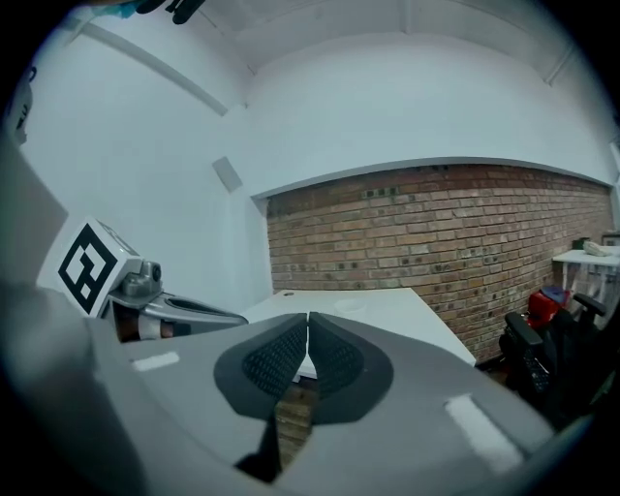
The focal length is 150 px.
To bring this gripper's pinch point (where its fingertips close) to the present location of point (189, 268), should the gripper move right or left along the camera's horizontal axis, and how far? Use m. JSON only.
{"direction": "left", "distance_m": 0.629}

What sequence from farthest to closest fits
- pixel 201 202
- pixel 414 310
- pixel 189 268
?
pixel 201 202 → pixel 189 268 → pixel 414 310

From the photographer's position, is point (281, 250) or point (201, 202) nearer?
point (201, 202)

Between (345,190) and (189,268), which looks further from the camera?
(345,190)

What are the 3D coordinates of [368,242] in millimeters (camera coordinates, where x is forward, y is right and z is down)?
(808, 333, -18)

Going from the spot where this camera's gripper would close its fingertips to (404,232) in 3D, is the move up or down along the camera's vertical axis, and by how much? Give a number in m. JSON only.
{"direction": "up", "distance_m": 0.130}

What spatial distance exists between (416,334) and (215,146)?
1413 mm

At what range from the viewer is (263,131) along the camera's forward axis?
2.912 ft

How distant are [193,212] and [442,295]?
148.7cm

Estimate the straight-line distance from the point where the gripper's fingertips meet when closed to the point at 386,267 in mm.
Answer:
795

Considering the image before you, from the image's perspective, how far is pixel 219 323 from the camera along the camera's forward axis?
11.4 cm

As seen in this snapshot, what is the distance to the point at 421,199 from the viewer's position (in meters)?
0.700

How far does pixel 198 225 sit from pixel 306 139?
0.816 m

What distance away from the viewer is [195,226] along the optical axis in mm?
686

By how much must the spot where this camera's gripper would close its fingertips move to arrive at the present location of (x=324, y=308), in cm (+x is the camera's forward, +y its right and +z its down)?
(52.5, 6.8, 23.2)

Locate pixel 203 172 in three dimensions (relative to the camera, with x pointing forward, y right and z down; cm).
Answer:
(73.1, -65.8, -45.0)

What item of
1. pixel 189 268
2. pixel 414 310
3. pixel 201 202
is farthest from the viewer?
pixel 201 202

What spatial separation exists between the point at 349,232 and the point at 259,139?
3.026 ft

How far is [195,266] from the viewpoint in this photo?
0.665 meters

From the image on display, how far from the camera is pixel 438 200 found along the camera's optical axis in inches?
26.17

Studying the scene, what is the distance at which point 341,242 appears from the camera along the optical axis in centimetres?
86.1

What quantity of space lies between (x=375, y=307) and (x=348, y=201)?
601 millimetres

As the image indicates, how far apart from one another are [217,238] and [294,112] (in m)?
0.991

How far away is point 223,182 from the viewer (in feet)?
2.829

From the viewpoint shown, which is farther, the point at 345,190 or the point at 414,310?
the point at 345,190

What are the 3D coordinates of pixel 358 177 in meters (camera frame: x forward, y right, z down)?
(0.823, 0.294, -0.416)

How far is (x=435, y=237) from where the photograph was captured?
674 millimetres
